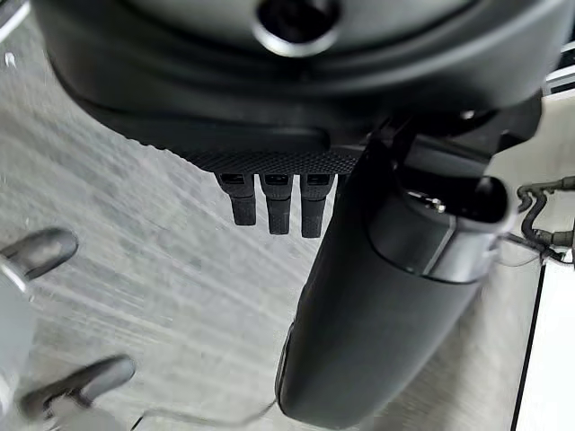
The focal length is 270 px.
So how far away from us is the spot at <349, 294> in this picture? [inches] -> Close to 2.7 inches.
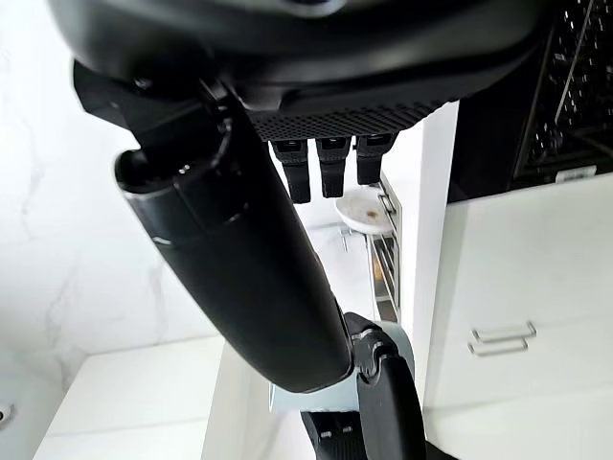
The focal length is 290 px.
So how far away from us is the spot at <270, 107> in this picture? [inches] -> Close to 2.4 inches.
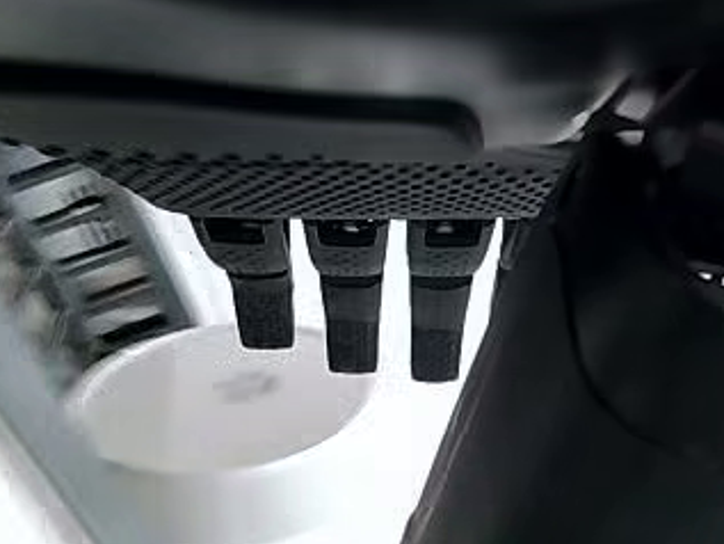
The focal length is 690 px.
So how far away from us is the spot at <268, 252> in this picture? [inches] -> Close to 5.4 inches.
